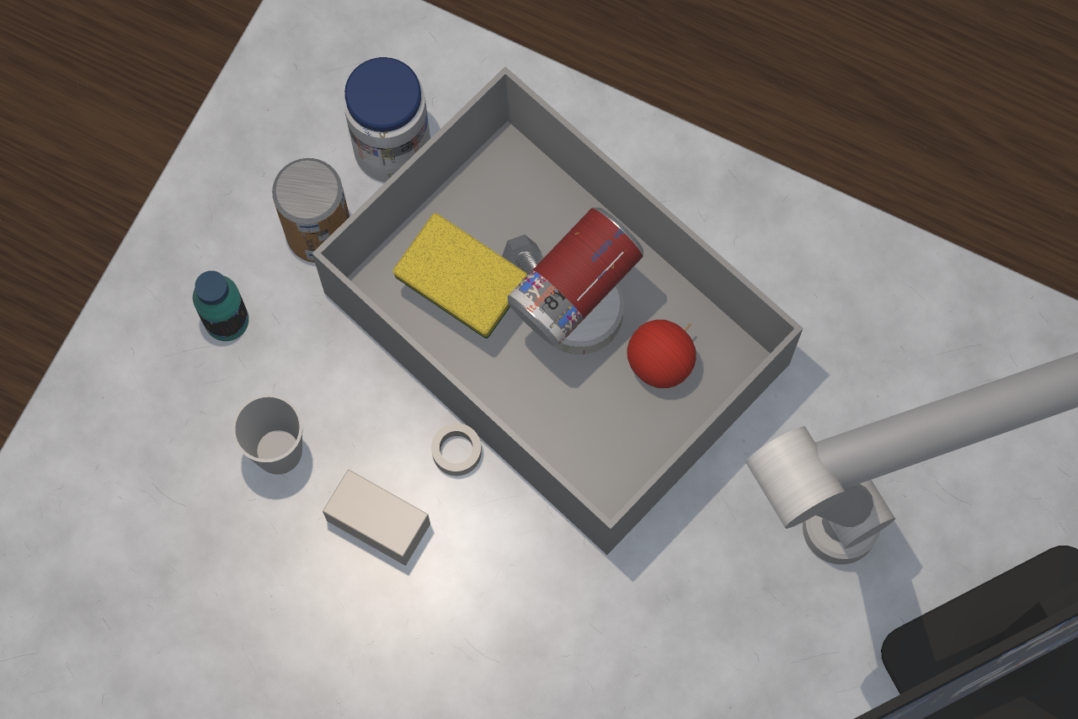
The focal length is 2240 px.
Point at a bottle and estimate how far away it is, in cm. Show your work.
Location: (220, 306)
Edges: (200, 315), (240, 295)
Span in the image = sqrt((240 - 200)**2 + (315 - 295)**2) = 45 px
Real span ~ 4.2 cm
Depth = focal length * real span / span in the image = 2240 * 4.2 / 45 = 209.1 cm
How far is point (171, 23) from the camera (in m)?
3.053
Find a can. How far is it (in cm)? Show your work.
Location: (309, 205)
Edges: (297, 160), (324, 241)
Span in the image = sqrt((324 - 297)**2 + (241 - 160)**2) = 85 px
Real span ~ 8.2 cm
Depth = focal length * real span / span in the image = 2240 * 8.2 / 85 = 216.1 cm
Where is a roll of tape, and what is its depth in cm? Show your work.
Location: (456, 432)
Edges: (456, 423), (456, 475)
Span in the image = 475 - 423 = 52 px
Real span ~ 5.0 cm
Depth = focal length * real span / span in the image = 2240 * 5.0 / 52 = 215.4 cm
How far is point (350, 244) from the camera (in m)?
2.135
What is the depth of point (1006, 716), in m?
2.070
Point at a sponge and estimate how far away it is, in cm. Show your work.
Location: (459, 274)
Edges: (412, 243), (509, 307)
Span in the image = sqrt((509 - 412)**2 + (307 - 243)**2) = 116 px
Real span ~ 11.2 cm
Depth = focal length * real span / span in the image = 2240 * 11.2 / 116 = 216.3 cm
